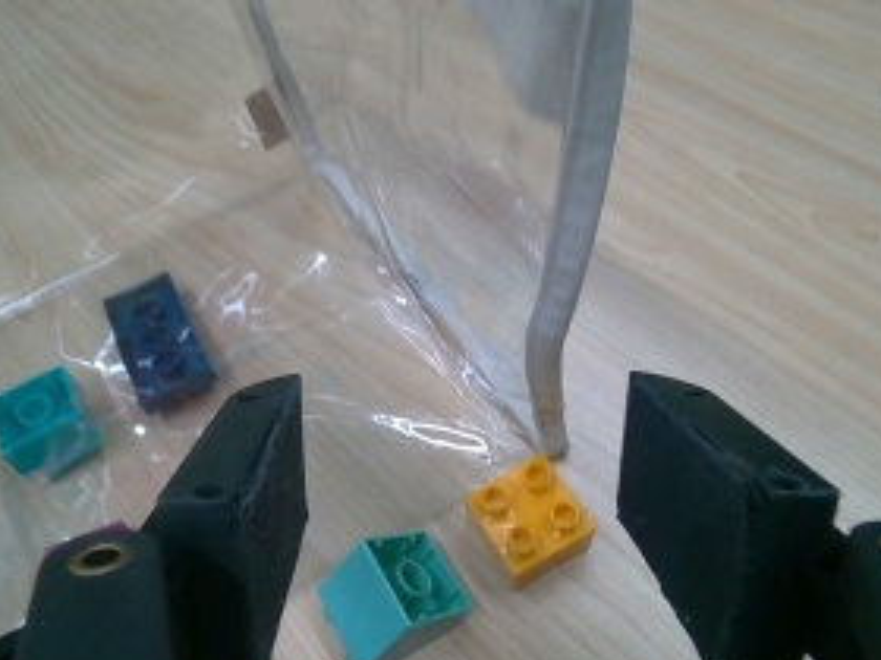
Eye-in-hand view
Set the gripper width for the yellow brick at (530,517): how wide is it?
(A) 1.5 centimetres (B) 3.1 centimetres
(B)
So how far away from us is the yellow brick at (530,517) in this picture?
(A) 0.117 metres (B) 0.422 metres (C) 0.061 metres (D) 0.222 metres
(D)
